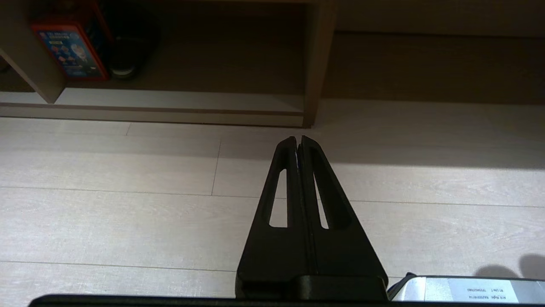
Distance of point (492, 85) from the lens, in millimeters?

Point (492, 85) sits about 1022 millimeters away.

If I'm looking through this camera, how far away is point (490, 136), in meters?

Maybe 0.898 meters.

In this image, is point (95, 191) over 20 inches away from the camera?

Yes

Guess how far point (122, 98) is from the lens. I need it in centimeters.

Around 87.2 centimeters.

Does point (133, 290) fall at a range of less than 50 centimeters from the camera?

No

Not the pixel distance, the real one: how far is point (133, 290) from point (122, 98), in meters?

I get 0.569 meters.

